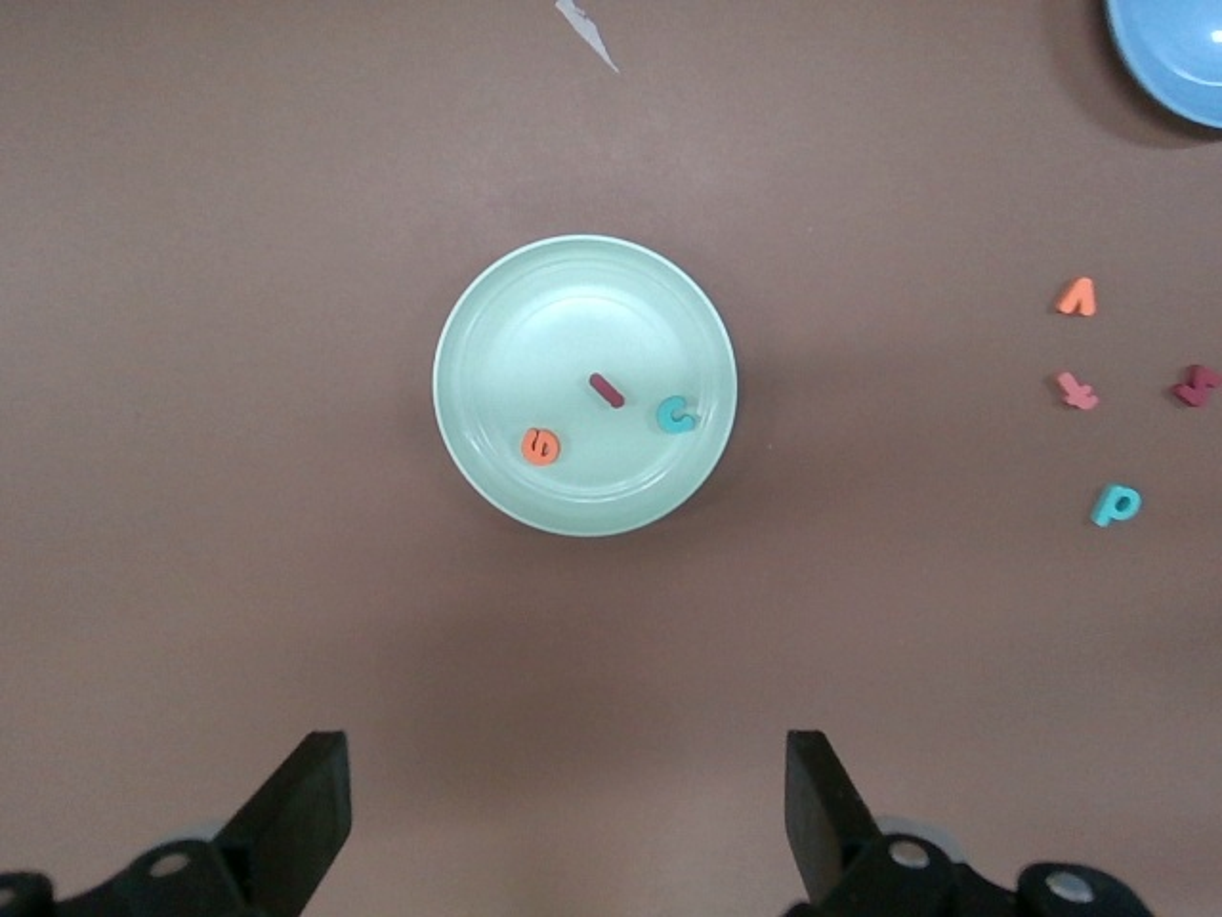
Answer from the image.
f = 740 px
* **range to the green plate at <575, 306>:** 19.0 in
* **range to the blue plate at <1169, 39>:** 17.5 in
* **the green plate at <575, 306> real width:** 7.7 in
